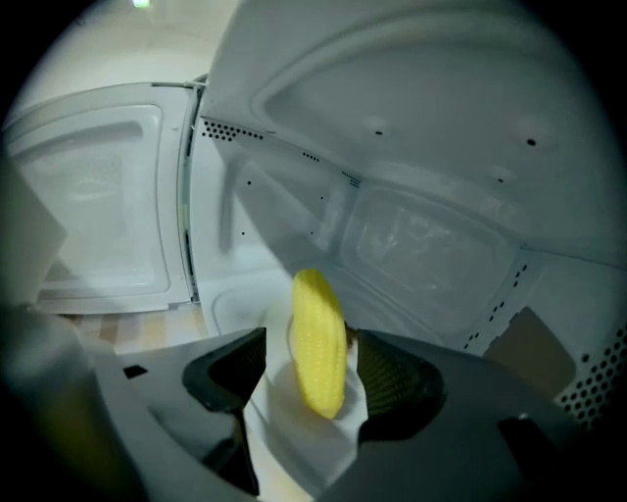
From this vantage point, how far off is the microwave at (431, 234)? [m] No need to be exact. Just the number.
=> 0.19
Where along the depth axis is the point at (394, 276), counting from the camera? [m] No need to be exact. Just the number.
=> 0.23
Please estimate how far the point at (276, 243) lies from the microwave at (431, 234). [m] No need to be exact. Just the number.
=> 0.23
